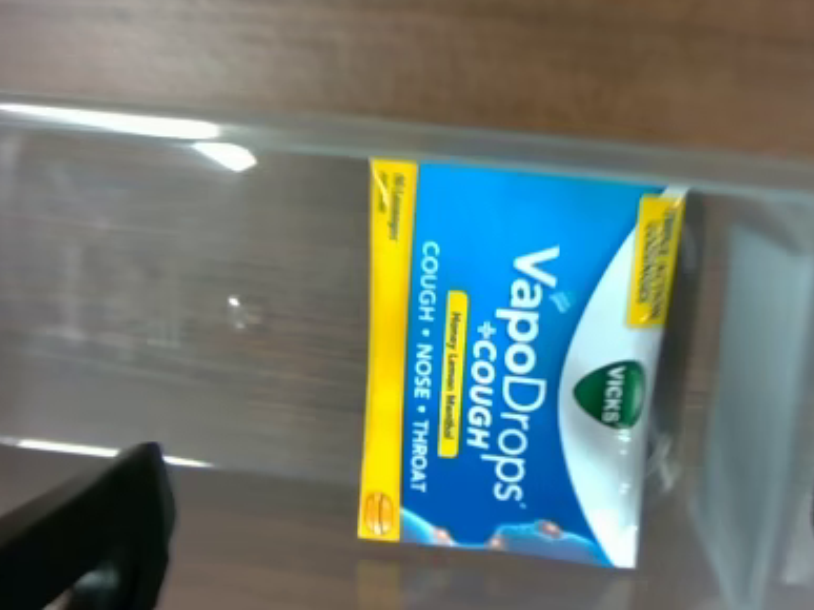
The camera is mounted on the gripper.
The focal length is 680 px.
Tell me the sideways offset of the container near (108, 253) relative to the end effector. Reply in plain English.
Compared with the fingertips, the container near (108, 253) sits off to the side by 13.3 cm left.
I need the approach-axis distance from the fingertips to the container near (108, 253). Reply in plain English.
The approach-axis offset between the TCP and the container near (108, 253) is 12.6 cm.
